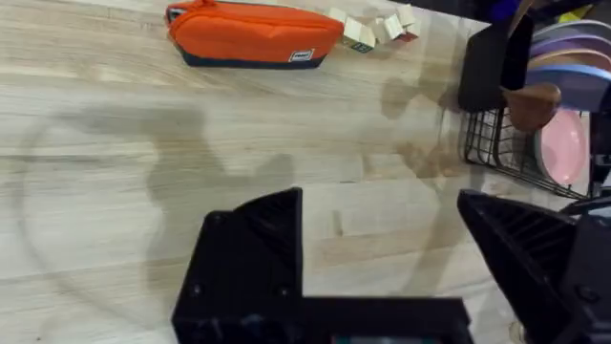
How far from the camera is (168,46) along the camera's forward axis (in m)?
0.463

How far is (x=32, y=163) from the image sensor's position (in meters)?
0.401

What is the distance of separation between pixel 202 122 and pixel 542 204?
788mm

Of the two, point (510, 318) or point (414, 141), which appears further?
point (510, 318)

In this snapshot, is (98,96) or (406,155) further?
(406,155)

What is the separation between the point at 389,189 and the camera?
62.1 cm

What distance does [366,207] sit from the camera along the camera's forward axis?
0.601m

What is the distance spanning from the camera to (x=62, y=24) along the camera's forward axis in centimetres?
41.4

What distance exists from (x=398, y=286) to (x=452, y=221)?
172 mm

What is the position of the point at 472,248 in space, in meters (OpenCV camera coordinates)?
(0.347, 0.150, 0.713)

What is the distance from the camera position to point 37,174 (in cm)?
40.3

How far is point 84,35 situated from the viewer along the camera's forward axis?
0.423 meters

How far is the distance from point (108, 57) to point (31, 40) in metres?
0.079

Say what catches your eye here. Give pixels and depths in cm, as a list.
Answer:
- orange pencil case (254, 34): 42.4 cm

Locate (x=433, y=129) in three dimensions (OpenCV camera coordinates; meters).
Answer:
(0.251, -0.088, 0.666)

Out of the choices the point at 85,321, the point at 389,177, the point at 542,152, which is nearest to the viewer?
the point at 85,321

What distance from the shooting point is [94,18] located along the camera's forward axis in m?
0.427

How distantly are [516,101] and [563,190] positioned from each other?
0.489 metres
